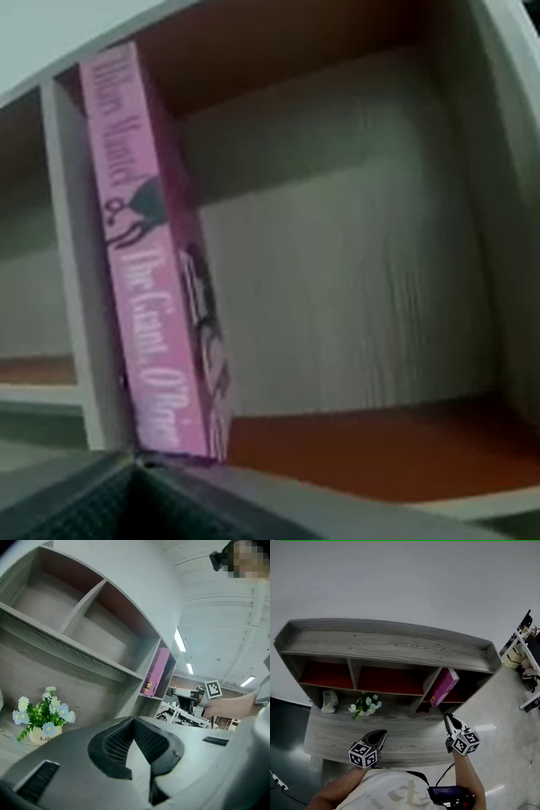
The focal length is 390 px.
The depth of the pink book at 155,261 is 167 mm.
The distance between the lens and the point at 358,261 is 312 mm.
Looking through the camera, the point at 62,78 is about 220 mm away.
